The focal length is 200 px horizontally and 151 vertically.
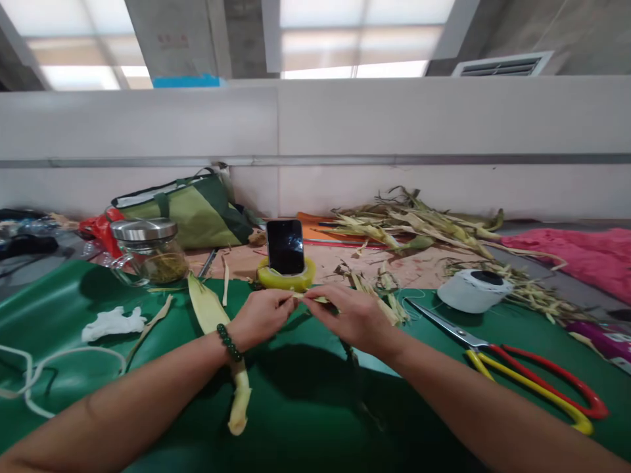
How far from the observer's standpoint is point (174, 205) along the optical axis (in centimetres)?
39.9

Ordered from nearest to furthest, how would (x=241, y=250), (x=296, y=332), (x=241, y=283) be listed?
(x=296, y=332) → (x=241, y=283) → (x=241, y=250)

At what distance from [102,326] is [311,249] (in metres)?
0.471

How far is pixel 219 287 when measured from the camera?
0.394 metres

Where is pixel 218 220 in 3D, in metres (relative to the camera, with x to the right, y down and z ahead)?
(-0.243, -0.053, 0.477)

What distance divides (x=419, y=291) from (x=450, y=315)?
0.066 m

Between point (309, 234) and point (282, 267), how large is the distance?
9.40 inches

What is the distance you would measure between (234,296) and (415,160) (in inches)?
26.03

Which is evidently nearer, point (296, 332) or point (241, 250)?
point (296, 332)

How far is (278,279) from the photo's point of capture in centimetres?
40.7

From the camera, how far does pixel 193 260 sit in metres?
0.479

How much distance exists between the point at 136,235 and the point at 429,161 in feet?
2.494

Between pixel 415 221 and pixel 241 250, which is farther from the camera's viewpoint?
pixel 415 221

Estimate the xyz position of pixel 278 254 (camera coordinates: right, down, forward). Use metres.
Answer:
(-0.079, 0.051, 0.419)

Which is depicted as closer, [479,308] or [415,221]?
[479,308]

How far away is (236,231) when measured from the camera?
0.536m

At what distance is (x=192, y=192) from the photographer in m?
0.416

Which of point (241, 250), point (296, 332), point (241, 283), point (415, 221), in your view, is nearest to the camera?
point (296, 332)

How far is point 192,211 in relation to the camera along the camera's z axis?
42.6cm

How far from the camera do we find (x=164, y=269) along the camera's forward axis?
0.376 metres

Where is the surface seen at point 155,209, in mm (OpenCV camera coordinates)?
(-336, -76, 374)

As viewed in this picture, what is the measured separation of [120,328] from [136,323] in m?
0.022

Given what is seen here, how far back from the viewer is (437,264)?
580mm
